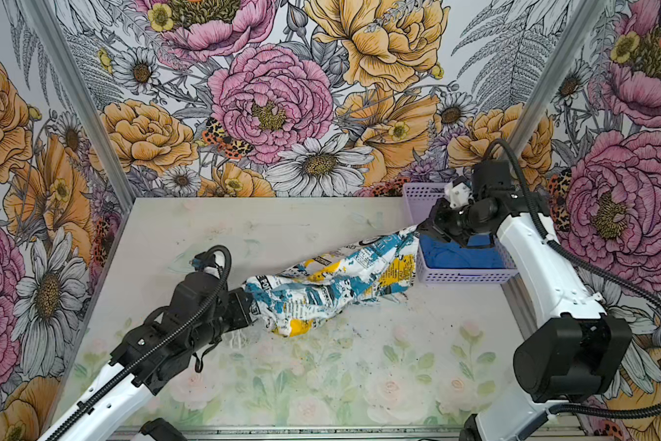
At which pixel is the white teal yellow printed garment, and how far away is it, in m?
(293, 299), 0.768 m
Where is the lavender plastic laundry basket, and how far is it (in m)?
(422, 198), 1.207 m
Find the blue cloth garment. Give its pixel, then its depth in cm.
(442, 252), 105.4 cm
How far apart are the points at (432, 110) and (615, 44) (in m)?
0.39
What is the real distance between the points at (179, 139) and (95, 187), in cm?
27.8
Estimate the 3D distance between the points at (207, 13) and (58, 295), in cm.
75.1
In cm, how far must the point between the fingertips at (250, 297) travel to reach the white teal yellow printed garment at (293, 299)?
9.2
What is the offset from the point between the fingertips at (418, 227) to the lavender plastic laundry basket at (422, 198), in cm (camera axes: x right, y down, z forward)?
13.2, -10.0, 35.9
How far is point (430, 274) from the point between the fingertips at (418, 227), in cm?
20.8
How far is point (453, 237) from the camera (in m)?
0.75
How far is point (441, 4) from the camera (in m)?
0.84
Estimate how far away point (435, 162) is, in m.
1.17
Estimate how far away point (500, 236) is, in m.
0.60
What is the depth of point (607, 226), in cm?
80.2
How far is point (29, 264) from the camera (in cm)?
81.1
